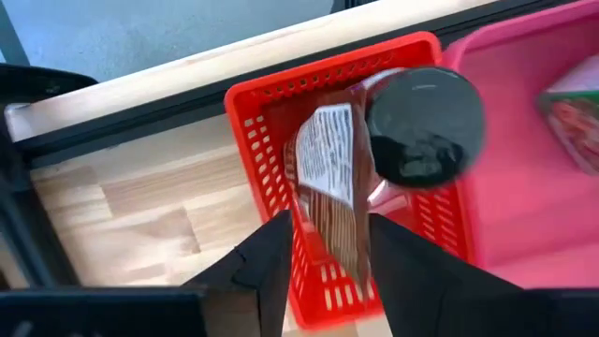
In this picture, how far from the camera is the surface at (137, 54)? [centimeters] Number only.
95.9

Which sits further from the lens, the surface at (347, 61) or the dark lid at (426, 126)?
surface at (347, 61)

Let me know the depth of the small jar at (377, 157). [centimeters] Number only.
10.6

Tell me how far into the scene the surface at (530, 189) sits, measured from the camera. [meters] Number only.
0.226

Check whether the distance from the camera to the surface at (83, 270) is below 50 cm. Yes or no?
yes

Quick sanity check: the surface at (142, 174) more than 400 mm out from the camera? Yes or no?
no

